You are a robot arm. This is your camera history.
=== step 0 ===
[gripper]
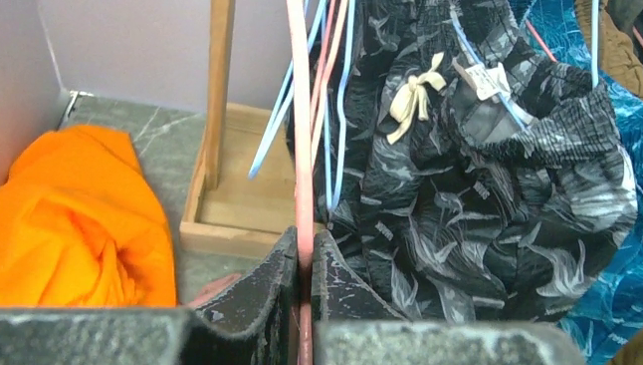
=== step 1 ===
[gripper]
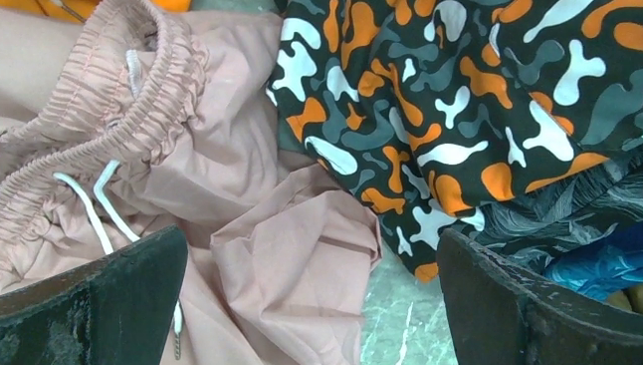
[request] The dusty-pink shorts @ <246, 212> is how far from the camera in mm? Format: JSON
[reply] {"value_mm": 308}
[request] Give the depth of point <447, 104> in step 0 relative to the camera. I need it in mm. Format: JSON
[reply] {"value_mm": 382}
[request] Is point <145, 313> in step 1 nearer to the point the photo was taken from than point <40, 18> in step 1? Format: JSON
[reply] {"value": true}
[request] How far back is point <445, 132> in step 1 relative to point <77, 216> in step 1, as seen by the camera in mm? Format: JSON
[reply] {"value_mm": 62}
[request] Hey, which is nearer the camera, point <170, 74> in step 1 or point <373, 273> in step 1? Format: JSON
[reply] {"value": "point <170, 74> in step 1"}
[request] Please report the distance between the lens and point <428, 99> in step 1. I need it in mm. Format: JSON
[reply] {"value_mm": 350}
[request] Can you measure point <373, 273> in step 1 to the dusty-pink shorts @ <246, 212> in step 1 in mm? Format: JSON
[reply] {"value_mm": 155}
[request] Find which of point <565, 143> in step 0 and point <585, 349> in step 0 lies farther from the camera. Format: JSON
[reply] {"value": "point <585, 349> in step 0"}
